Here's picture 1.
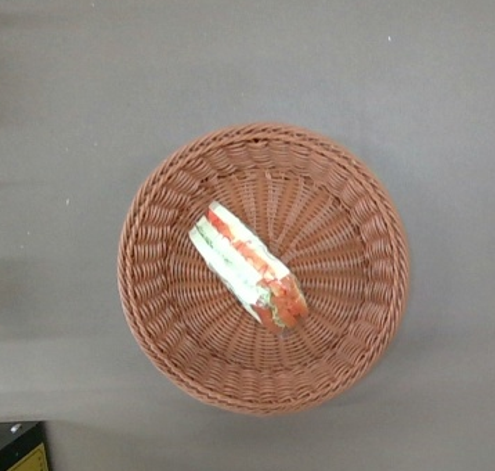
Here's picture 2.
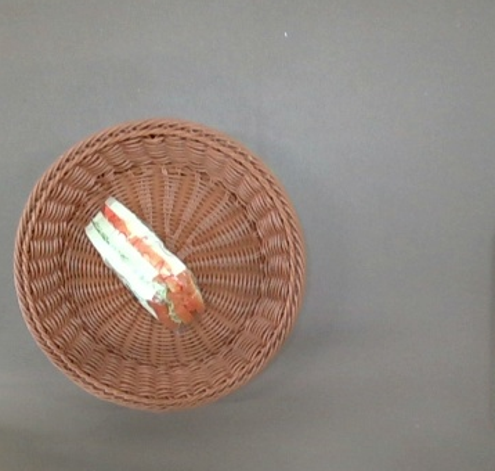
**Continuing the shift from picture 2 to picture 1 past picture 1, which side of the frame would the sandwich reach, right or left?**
right

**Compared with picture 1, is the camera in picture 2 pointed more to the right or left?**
right

